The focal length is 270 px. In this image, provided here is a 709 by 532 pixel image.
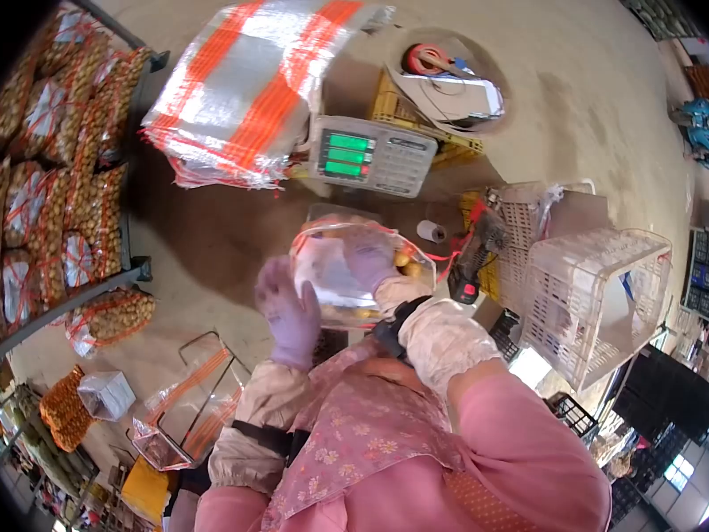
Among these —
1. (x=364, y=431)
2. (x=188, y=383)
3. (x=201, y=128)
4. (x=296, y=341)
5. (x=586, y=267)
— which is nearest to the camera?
(x=364, y=431)

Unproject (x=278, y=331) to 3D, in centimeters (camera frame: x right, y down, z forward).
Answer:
(-12.1, 10.1, 40.8)

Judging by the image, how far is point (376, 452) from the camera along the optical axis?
216 millimetres

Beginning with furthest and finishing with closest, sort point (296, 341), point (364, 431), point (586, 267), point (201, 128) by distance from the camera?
1. point (201, 128)
2. point (586, 267)
3. point (296, 341)
4. point (364, 431)

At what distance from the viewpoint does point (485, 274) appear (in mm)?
1173

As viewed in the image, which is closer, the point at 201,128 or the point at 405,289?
the point at 405,289

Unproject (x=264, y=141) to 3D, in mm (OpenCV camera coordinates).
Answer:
(-216, -295, 574)

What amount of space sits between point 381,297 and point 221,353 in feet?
3.597

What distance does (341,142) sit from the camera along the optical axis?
513mm

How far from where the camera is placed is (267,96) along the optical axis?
573 millimetres

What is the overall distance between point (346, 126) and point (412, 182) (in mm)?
191

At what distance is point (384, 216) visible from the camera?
1196mm

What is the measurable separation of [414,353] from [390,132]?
416mm

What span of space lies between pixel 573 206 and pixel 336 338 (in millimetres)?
1094

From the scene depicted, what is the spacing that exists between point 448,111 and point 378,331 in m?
0.592

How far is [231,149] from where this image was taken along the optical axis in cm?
54.1

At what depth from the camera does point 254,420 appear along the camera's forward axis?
31.6cm

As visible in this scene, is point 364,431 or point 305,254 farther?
point 305,254

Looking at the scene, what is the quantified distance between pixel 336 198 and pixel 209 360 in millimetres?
980

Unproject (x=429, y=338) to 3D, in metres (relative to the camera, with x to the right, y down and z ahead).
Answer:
(0.101, 0.097, 0.348)

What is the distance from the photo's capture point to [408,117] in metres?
0.672

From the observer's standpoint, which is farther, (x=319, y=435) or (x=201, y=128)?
(x=201, y=128)

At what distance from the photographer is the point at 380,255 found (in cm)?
50.1
